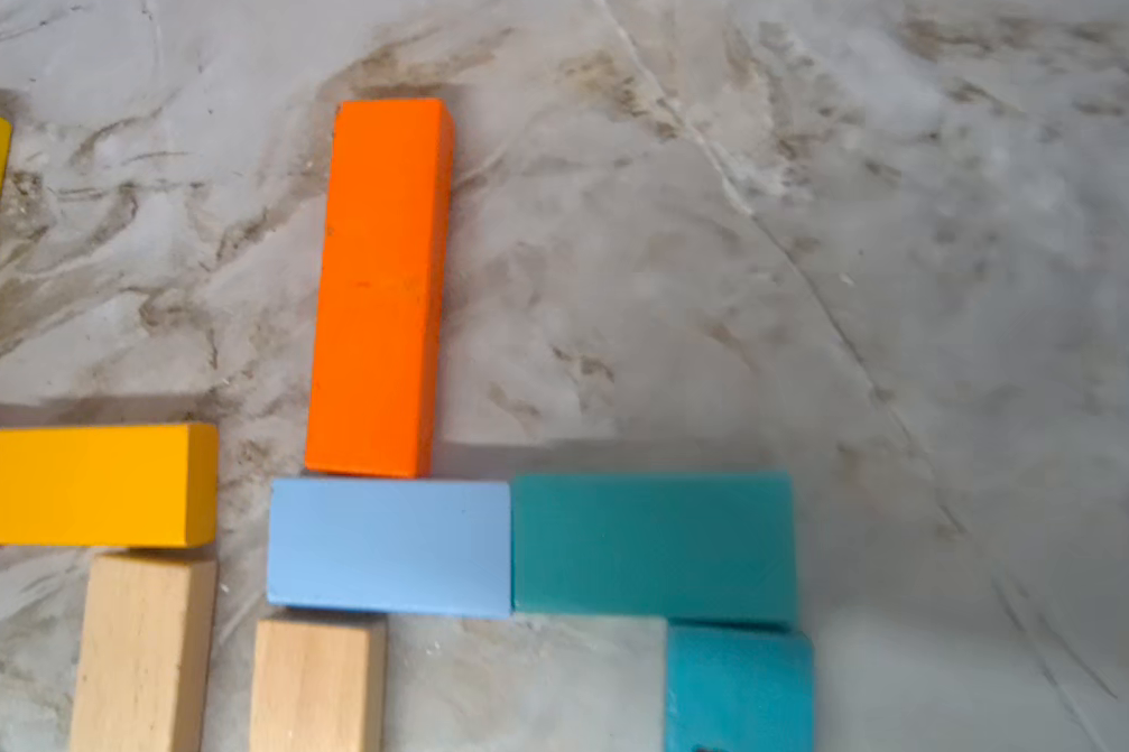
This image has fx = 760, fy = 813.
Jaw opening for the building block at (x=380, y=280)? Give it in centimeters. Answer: Maybe 3 cm.
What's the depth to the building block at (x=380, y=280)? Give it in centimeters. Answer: That's 19 cm.
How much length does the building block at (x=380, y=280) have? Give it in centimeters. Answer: About 9 cm.
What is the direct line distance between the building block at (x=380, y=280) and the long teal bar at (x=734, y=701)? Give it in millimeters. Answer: About 118 mm, straight-line.
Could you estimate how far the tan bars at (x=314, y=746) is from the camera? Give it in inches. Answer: Roughly 7 in from the viewpoint.
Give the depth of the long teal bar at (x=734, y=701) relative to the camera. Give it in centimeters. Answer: Somewhere near 16 cm.
